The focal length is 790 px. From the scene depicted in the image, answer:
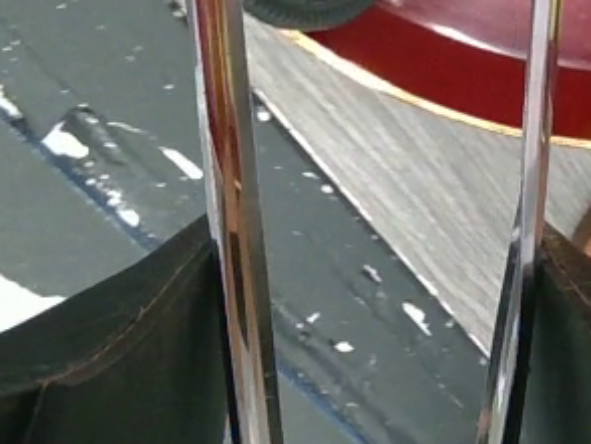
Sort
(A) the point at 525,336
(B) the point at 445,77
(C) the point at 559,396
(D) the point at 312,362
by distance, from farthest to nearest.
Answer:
(D) the point at 312,362
(B) the point at 445,77
(A) the point at 525,336
(C) the point at 559,396

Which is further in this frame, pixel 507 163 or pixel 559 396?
pixel 507 163

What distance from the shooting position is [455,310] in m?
0.264

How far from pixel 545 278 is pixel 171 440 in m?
0.056

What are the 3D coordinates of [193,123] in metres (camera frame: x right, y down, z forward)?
(-0.028, -0.028, 0.227)

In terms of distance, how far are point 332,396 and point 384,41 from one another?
0.149 m

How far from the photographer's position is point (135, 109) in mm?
226

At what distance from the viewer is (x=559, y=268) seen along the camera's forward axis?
0.110 meters

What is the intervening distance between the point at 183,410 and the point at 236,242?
3.3 cm

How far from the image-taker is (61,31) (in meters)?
0.213

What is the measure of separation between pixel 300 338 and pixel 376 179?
71 mm

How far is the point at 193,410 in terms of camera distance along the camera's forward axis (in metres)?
0.119

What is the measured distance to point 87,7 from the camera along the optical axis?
0.682 ft

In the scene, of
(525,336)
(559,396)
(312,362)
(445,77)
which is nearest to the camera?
(559,396)

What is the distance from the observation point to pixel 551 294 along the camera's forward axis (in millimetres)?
107

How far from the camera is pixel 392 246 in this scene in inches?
9.83

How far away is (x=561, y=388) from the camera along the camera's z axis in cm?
10.3

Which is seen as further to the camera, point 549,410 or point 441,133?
point 441,133

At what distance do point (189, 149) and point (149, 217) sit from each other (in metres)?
0.029

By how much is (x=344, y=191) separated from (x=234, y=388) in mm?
110

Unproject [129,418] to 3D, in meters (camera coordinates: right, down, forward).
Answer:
(-0.018, 0.021, 0.091)

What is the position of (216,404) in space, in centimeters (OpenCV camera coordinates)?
(-1.2, 2.9, 13.2)

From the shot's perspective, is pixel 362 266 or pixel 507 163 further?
pixel 362 266
